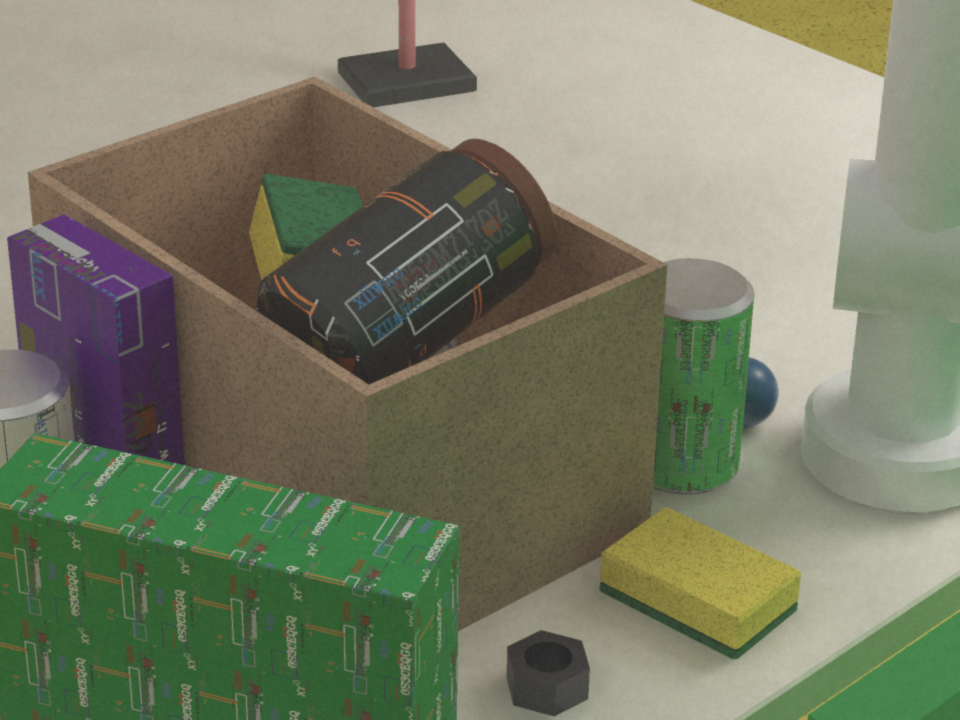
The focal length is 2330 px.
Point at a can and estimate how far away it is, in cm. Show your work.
Location: (702, 376)
Endpoints: (698, 493), (710, 260)
Size in pixels = sqrt((710 - 698)**2 + (493 - 260)**2) = 233 px
Real size ~ 13.3 cm
Depth = focal length * real size / size in pixels = 2330 * 13.3 / 233 = 133.0 cm
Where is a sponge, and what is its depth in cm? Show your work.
Location: (700, 582)
Endpoints: (618, 541), (781, 622)
Size in pixels = sqrt((781 - 618)**2 + (622 - 541)**2) = 182 px
Real size ~ 9.6 cm
Depth = focal length * real size / size in pixels = 2330 * 9.6 / 182 = 122.9 cm
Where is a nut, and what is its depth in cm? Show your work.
Location: (547, 673)
Endpoints: (507, 671), (589, 674)
Size in pixels = sqrt((589 - 507)**2 + (674 - 671)**2) = 82 px
Real size ~ 4.1 cm
Depth = focal length * real size / size in pixels = 2330 * 4.1 / 82 = 116.5 cm
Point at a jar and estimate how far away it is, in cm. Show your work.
Location: (415, 262)
Endpoints: (309, 344), (535, 180)
Size in pixels = sqrt((535 - 309)**2 + (344 - 180)**2) = 279 px
Real size ~ 14.8 cm
Depth = focal length * real size / size in pixels = 2330 * 14.8 / 279 = 123.6 cm
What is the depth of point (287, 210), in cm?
128.8
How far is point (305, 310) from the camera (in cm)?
114.2
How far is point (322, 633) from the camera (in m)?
1.01
